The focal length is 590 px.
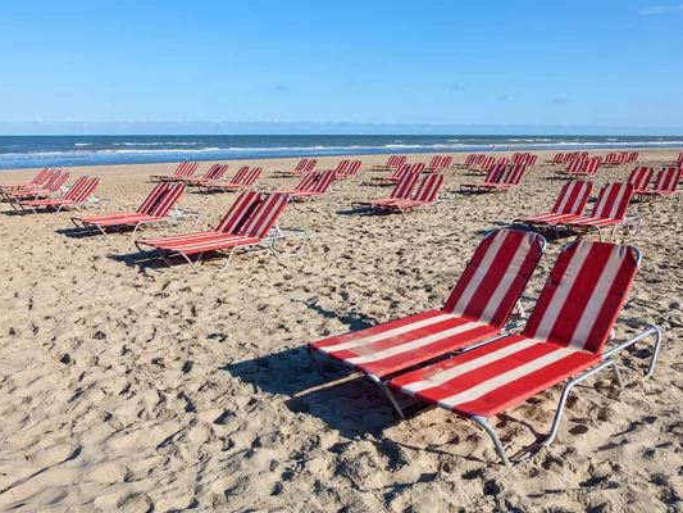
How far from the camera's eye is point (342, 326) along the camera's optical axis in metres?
4.40

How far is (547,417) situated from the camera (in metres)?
3.00

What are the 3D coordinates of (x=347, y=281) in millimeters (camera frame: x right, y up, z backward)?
(62, -239, -5668)

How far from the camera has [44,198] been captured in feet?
44.5

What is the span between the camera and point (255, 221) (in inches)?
279

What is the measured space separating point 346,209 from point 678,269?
633 centimetres

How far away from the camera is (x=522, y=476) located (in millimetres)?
2484

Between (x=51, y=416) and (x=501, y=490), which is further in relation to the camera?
(x=51, y=416)

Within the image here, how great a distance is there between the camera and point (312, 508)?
2.30 m

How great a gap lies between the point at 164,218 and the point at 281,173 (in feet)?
37.5

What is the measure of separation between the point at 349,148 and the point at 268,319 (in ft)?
150

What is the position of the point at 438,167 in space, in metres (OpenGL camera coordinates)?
(3.46, 3.16, -20.90)

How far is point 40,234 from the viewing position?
885 centimetres

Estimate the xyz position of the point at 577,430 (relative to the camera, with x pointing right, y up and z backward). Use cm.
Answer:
(115, -84, -285)

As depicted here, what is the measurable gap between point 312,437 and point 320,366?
78 centimetres

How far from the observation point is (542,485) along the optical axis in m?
2.42

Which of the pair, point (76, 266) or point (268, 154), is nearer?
point (76, 266)

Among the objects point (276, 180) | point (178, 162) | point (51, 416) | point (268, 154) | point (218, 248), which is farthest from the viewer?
point (268, 154)

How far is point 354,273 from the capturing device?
5975 millimetres

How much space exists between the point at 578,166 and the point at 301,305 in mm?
15462

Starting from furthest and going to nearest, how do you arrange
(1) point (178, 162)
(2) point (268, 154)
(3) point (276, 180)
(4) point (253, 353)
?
(2) point (268, 154), (1) point (178, 162), (3) point (276, 180), (4) point (253, 353)

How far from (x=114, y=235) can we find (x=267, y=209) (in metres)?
2.85

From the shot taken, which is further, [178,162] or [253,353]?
[178,162]
